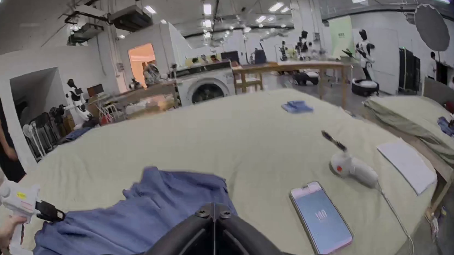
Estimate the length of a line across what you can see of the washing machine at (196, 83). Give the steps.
Actual size ~ 59.0 cm
Endpoints: (177, 88), (232, 76)
Size in the image = sqrt((232 - 177)**2 + (88 - 76)**2) = 56 px
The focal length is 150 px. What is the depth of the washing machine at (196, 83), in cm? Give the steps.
Depth = focal length * actual size / size in the image = 150 * 59.0 / 56 = 158.0 cm
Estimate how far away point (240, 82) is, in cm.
160.3
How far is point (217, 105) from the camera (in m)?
0.96
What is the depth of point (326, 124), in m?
0.50
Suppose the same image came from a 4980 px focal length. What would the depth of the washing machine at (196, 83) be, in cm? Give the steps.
Depth = focal length * actual size / size in the image = 4980 * 59.0 / 56 = 5246.8 cm
